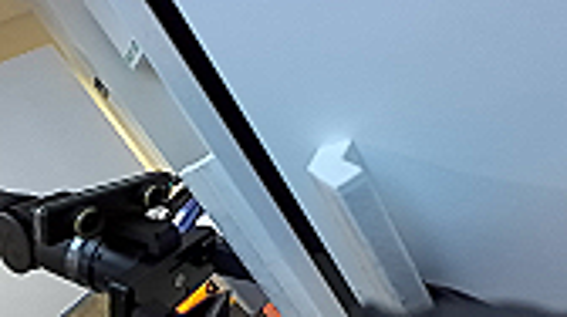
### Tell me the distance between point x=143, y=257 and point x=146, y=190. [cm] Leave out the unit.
5.3

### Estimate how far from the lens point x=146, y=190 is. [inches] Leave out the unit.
9.3

